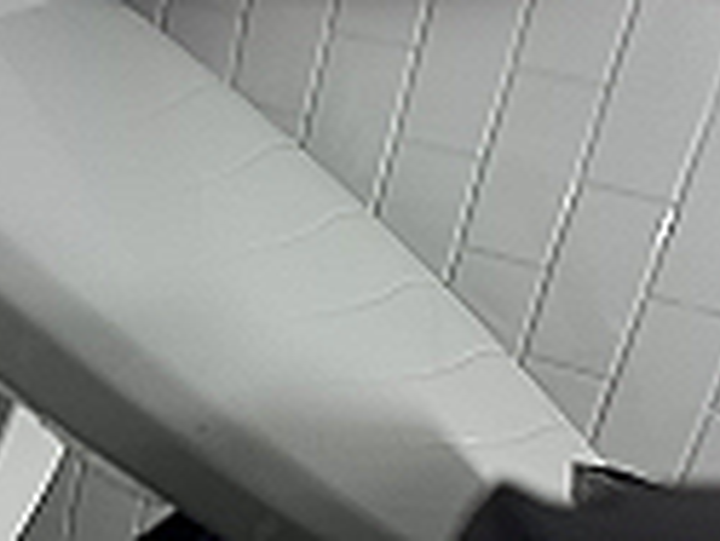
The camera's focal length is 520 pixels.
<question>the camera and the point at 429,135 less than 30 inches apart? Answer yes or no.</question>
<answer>yes</answer>
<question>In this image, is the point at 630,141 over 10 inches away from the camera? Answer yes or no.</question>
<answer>yes</answer>
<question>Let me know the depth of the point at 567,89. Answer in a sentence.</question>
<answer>The point at 567,89 has a depth from the camera of 16.7 inches.</answer>
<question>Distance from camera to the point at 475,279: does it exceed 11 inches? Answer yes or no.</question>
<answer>yes</answer>
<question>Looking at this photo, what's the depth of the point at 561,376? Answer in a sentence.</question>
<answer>The z-distance from the camera to the point at 561,376 is 17.6 inches.</answer>
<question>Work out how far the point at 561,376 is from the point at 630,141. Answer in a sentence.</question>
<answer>Measured point to point, the point at 561,376 and the point at 630,141 are 7.8 inches apart.</answer>
